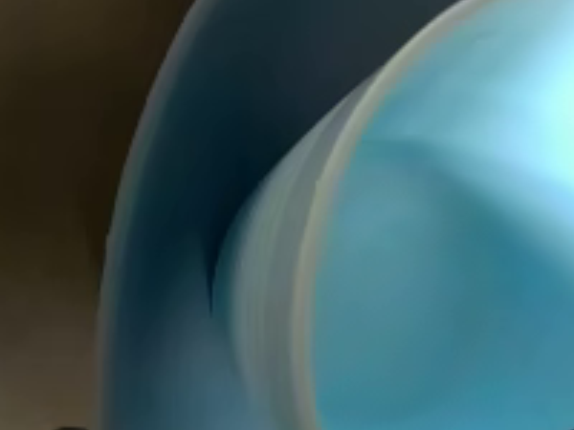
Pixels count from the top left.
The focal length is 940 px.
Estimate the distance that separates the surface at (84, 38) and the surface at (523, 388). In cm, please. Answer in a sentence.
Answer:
In the real scene, the surface at (84, 38) and the surface at (523, 388) are separated by 9.8 cm, point to point.
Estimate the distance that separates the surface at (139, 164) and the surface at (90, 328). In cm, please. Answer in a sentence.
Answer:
In the real scene, the surface at (139, 164) and the surface at (90, 328) are separated by 5.4 cm, point to point.
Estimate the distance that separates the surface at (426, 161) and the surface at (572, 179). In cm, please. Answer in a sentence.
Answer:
In the real scene, the surface at (426, 161) and the surface at (572, 179) are separated by 3.1 cm, point to point.
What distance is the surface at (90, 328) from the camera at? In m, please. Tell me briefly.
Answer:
The depth of the surface at (90, 328) is 0.165 m.
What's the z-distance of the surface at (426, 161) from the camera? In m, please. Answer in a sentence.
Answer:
Looking through the camera, the surface at (426, 161) is about 0.168 m away.
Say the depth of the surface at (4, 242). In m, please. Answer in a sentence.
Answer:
The range from the camera to the surface at (4, 242) is 0.162 m.
